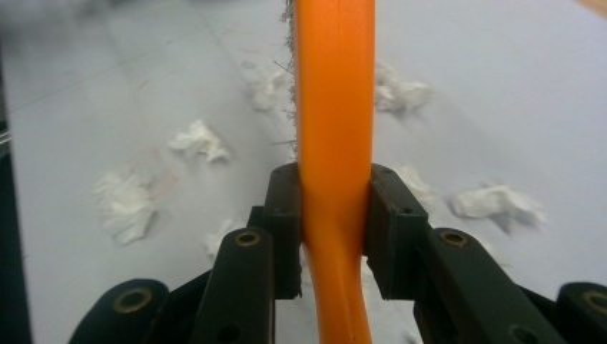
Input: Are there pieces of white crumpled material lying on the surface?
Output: Yes, several pieces
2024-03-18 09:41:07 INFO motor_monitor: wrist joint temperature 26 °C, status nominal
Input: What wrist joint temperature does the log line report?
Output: The log reports a wrist joint temperature of 26 °C.
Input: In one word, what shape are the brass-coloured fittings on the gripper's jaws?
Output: Round
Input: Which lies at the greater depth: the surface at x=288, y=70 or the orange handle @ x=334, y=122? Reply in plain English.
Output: Between the orange handle @ x=334, y=122 and the surface at x=288, y=70, the one that lies farther from the camera is the surface at x=288, y=70.
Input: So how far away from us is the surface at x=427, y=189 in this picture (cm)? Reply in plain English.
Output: The z-distance from the camera to the surface at x=427, y=189 is 21.0 centimeters.
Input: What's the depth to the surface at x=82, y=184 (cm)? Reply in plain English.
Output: The z-distance from the camera to the surface at x=82, y=184 is 23.8 centimeters.
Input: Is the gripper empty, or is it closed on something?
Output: Closed on an object
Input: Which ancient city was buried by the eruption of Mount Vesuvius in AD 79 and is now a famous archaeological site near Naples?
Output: The city was Pompeii.
